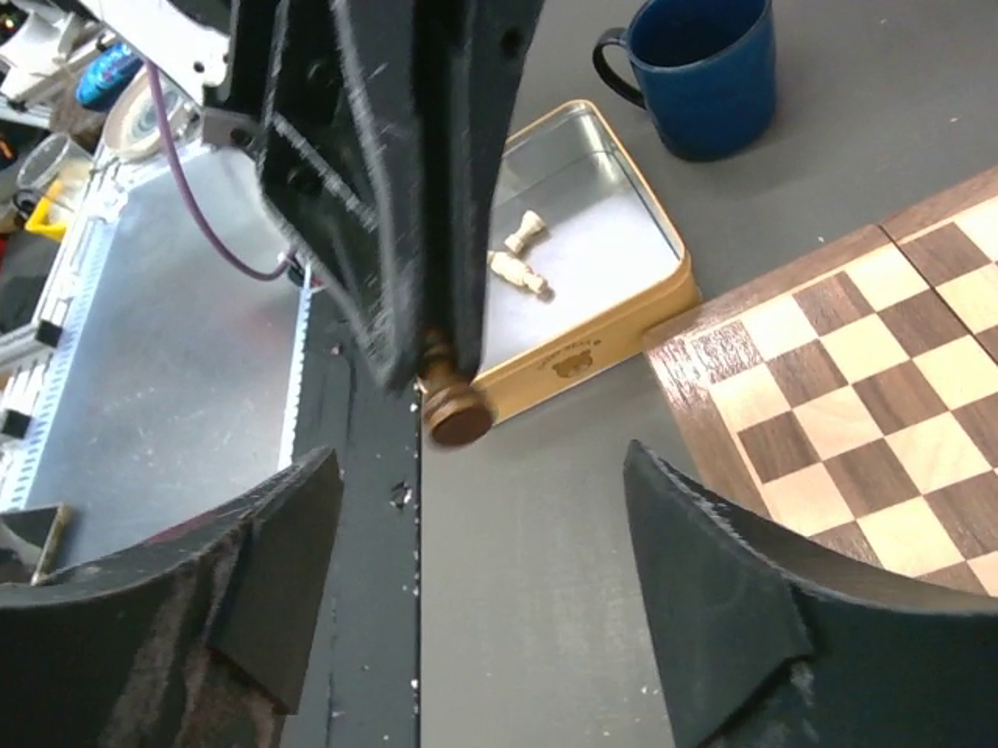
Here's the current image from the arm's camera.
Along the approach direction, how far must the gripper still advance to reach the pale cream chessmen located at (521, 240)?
About 30.0 centimeters.
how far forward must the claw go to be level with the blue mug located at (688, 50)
About 37.9 centimeters.
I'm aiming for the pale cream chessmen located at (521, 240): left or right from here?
Right.
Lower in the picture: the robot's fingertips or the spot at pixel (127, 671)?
The spot at pixel (127, 671).
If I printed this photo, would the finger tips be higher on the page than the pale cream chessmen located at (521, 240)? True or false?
False.
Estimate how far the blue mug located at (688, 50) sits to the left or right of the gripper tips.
14.1 centimeters right.
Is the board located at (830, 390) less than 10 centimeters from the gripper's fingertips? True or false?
False.
